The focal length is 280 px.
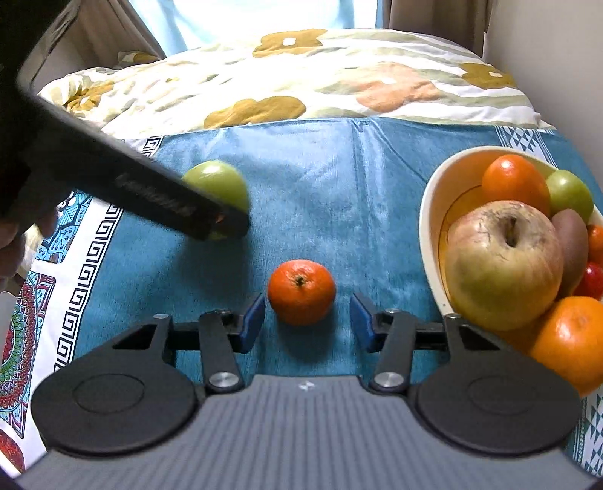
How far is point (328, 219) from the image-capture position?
8.22 inches

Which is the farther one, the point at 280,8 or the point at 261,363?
the point at 280,8

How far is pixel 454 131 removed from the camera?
263 mm

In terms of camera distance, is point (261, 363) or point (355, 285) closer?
point (261, 363)

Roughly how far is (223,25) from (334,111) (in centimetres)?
110.2

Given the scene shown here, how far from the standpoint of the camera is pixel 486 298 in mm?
112

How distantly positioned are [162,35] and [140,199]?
1.706 meters

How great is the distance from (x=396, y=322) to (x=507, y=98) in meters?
0.837

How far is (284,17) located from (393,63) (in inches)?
31.47

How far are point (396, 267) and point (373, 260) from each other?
0.64 inches

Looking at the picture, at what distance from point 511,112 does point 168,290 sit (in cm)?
82.3

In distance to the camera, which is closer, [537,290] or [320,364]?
[537,290]

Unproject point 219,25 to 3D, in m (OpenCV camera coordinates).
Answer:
(-0.453, -1.099, 1.155)

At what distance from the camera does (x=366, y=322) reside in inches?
4.10

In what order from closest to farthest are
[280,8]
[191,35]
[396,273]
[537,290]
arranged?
[537,290] < [396,273] < [280,8] < [191,35]

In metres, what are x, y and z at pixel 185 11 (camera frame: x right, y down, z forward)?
(-0.642, -1.181, 1.060)

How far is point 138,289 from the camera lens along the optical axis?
0.190m

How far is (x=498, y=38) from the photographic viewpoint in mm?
803

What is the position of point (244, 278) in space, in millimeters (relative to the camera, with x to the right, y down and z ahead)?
(-41, 32, 189)

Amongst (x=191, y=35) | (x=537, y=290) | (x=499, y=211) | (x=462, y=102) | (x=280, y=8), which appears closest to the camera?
(x=537, y=290)

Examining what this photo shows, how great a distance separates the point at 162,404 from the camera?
4.4 centimetres

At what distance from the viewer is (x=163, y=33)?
114.8 cm

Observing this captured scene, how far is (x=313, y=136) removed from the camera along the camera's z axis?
0.268m
